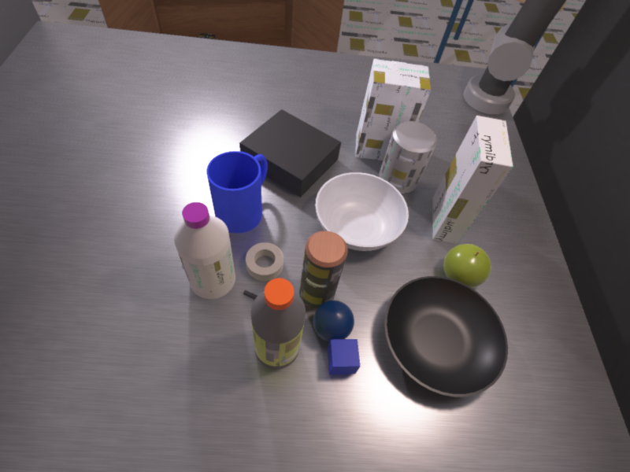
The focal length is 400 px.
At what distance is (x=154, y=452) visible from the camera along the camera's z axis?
1.532 feet

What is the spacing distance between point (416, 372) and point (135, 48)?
2.920ft

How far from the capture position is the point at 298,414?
50.4 cm

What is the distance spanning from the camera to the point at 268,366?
525mm

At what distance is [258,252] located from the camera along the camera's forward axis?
614mm

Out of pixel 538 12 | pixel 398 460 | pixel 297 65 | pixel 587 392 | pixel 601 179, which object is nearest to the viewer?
pixel 398 460

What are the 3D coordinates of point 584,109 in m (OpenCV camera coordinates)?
(0.564, -0.264, 0.831)

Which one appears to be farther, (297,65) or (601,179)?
(297,65)

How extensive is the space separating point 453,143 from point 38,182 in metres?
0.77

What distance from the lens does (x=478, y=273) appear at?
0.58 meters

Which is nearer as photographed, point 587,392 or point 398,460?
point 398,460

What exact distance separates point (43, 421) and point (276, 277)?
33.7cm

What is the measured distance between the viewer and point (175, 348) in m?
0.54

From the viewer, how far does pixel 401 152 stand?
649 mm

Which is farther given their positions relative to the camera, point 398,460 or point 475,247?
point 475,247

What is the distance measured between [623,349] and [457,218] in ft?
1.28

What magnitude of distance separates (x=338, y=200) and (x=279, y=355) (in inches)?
11.82

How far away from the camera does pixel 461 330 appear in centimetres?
58.4

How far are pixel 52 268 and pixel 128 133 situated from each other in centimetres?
29.5

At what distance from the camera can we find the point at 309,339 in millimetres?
560

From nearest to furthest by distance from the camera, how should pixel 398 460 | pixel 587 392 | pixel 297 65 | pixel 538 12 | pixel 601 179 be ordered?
pixel 398 460
pixel 587 392
pixel 538 12
pixel 601 179
pixel 297 65

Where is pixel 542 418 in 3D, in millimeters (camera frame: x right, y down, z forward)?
(303, 243, 529)

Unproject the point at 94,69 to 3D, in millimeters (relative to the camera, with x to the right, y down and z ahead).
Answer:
(-468, -353, 843)
